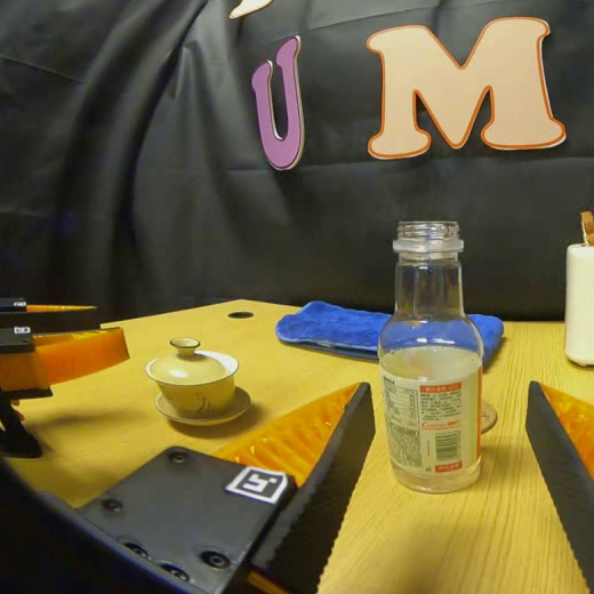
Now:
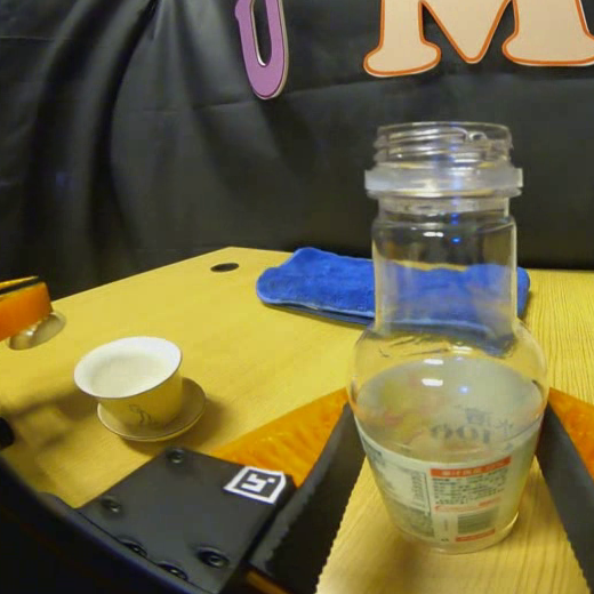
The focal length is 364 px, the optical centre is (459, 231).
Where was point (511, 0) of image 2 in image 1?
[488, 90]
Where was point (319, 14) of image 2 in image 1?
[328, 95]
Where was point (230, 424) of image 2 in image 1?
[264, 419]
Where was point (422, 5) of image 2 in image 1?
[415, 94]
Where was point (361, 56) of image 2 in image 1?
[365, 139]
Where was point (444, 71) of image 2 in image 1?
[434, 155]
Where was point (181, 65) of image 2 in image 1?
[200, 127]
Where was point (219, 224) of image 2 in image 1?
[233, 278]
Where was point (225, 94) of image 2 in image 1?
[242, 160]
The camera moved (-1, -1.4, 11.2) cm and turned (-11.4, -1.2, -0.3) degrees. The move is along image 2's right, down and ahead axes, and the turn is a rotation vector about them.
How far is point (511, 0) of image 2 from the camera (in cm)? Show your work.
Match in image 1: (488, 90)
Lens distortion: too large to triangulate
Depth ≈ 44.3 cm
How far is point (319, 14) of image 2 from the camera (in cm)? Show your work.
Match in image 1: (328, 95)
Lens distortion: too large to triangulate
Depth ≈ 52.3 cm
